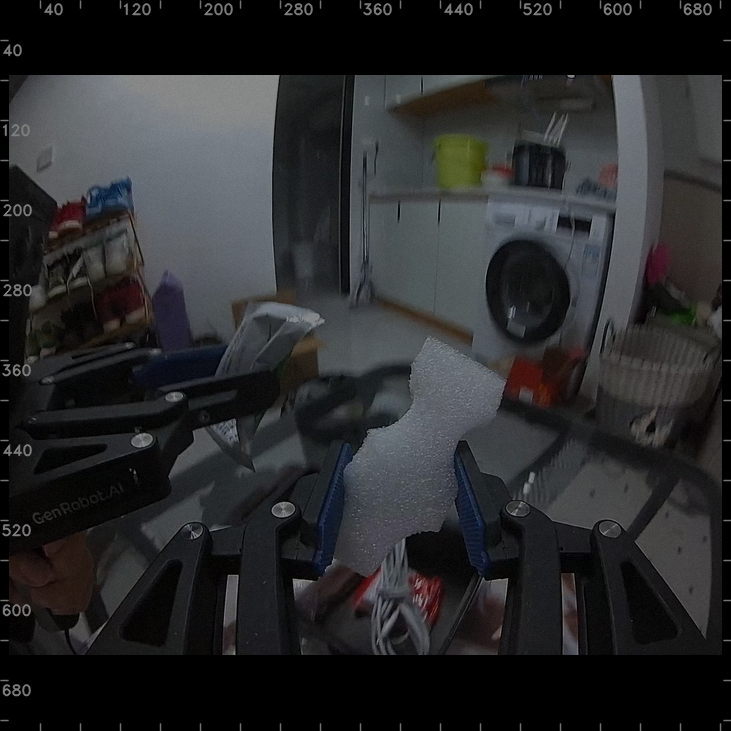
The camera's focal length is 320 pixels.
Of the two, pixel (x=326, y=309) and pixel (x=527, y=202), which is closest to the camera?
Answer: pixel (x=527, y=202)
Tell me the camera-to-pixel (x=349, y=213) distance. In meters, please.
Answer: 2.10 m
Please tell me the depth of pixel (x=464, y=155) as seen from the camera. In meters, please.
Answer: 1.36 m
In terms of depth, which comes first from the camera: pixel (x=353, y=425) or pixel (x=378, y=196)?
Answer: pixel (x=353, y=425)
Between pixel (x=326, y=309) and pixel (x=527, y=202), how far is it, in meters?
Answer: 1.57 m
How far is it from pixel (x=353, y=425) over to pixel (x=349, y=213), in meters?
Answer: 2.01 m
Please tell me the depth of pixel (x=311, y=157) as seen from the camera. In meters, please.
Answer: 2.05 m
